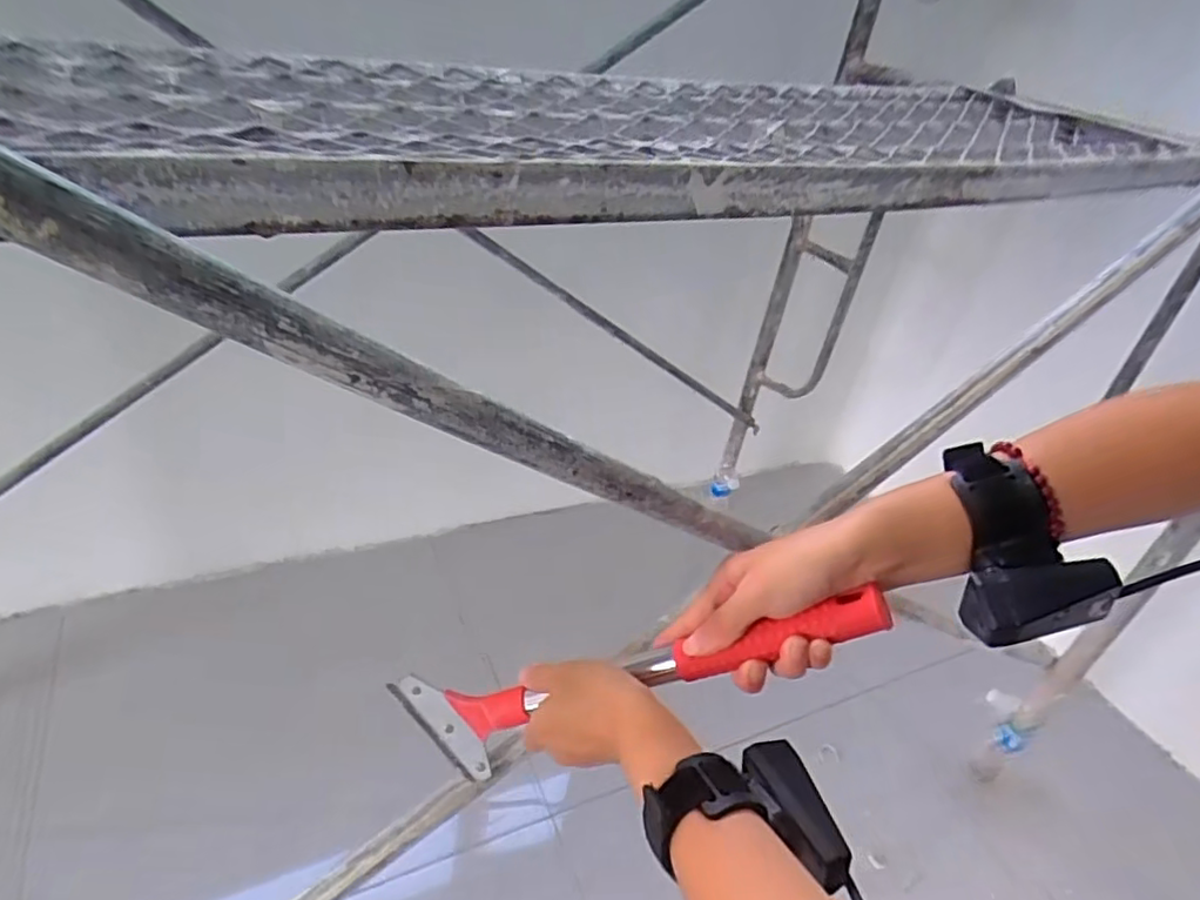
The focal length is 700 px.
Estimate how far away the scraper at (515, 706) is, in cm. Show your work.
Edges: (412, 719), (892, 624)
Physical size ≈ 30.4 cm
Apparent size = √((892 - 412)² + (719 - 624)²) = 489 px
Distance from the camera = focal length × physical size / apparent size = 700 × 30.4 / 489 = 43.5 cm
